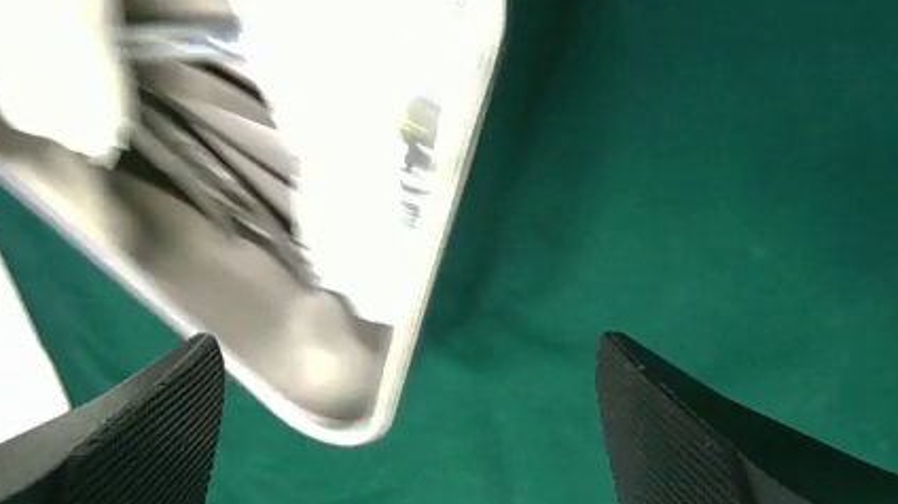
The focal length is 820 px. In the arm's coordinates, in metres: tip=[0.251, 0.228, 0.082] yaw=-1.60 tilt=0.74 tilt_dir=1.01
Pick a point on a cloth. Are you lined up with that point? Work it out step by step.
Cloth: at (807, 58)
Where the gripper would land if it went straight down: (584, 220)
Offset right in the image: about 0.041 m
Offset up in the image: about 0.046 m
Image right, in the arm's axes = (cos(yaw), sin(yaw)) = (cos(-1.60), sin(-1.60)) = (-0.029, -1.000)
Image up, in the arm's axes = (-sin(yaw), cos(yaw)) = (1.000, -0.029)
Move = offset right * image right + offset up * image up = 0.041 * (-0.029, -1.000) + 0.046 * (1.000, -0.029) = (0.045, -0.042) m
Target = tip + move = (0.251, 0.228) + (0.045, -0.042) = (0.296, 0.186) m
Distance to move = sqrt(0.045^2 + (-0.042)^2) = 0.062 m
Lined up (within 0.02 m)? 0.062 >= 0.02, so no
